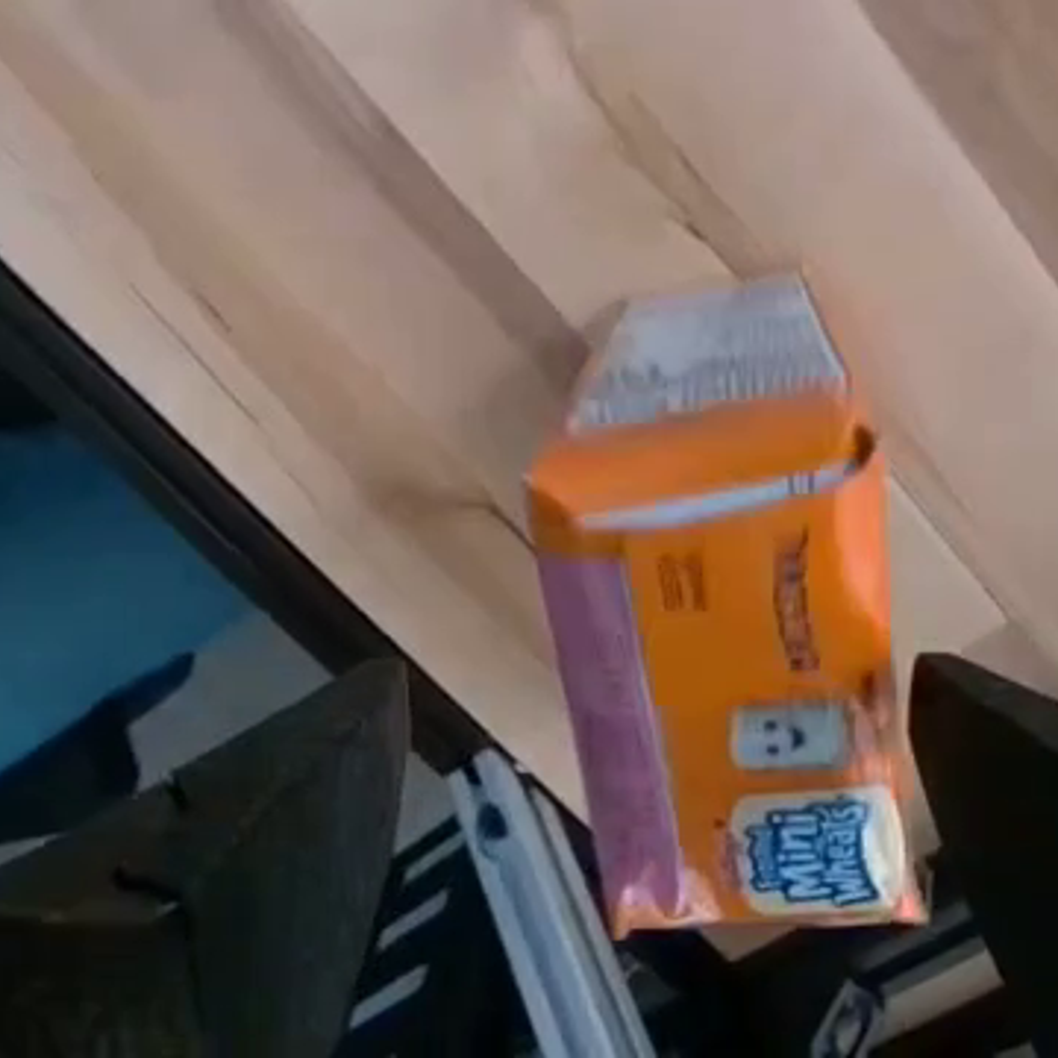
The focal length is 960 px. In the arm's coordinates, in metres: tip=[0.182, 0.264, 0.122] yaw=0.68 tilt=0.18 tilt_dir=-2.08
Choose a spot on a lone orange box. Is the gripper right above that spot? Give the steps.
Lone orange box: at (733, 686)
Going straight down, the gripper lands at: (675, 666)
Offset right in the image ≈ 0.007 m
Offset up in the image ≈ -0.002 m
Image right, in the arm's axes = (cos(yaw), sin(yaw)) = (cos(0.68), sin(0.68)) = (0.778, 0.629)
Image up, in the arm's axes = (-sin(yaw), cos(yaw)) = (-0.629, 0.778)
Move = offset right * image right + offset up * image up = 0.007 * (0.778, 0.629) + (-0.002) * (-0.629, 0.778) = (0.007, 0.003) m
Goal = tip + move = (0.182, 0.264) + (0.007, 0.003) = (0.189, 0.267) m
Distance to move = sqrt(0.007^2 + 0.003^2) = 0.008 m
Lined up (within 0.02 m)? 0.008 < 0.02, so yes
